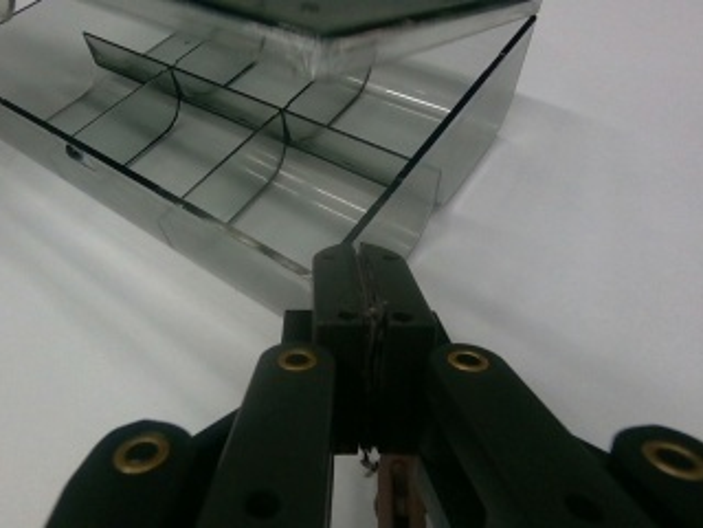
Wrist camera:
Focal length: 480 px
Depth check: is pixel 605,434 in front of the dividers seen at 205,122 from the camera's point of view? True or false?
True.
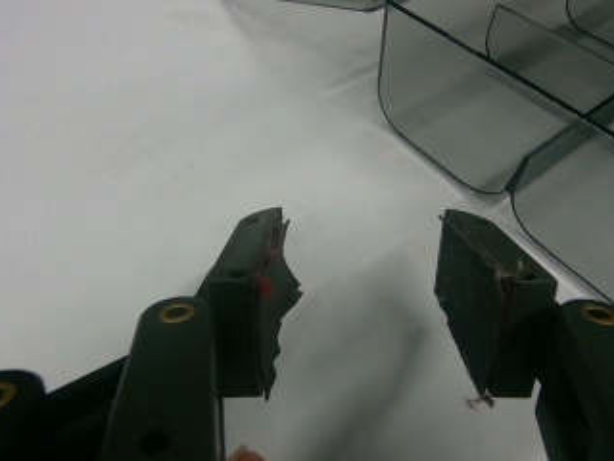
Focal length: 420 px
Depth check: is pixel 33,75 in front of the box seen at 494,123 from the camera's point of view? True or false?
False.
